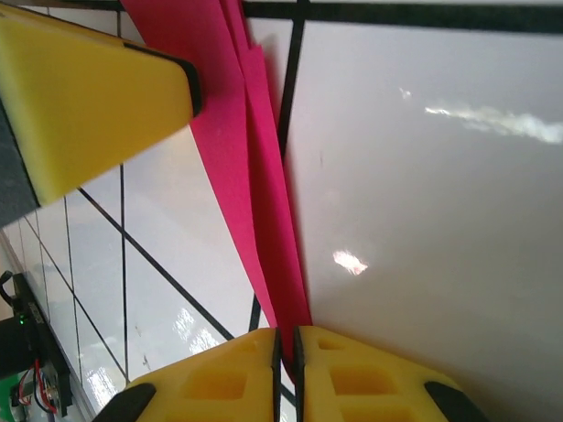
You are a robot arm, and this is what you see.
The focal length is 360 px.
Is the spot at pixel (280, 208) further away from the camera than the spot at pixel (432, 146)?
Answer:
Yes
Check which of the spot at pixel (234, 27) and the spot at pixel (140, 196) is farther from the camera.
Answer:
spot at pixel (140, 196)
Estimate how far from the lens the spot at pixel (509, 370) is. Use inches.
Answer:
2.4
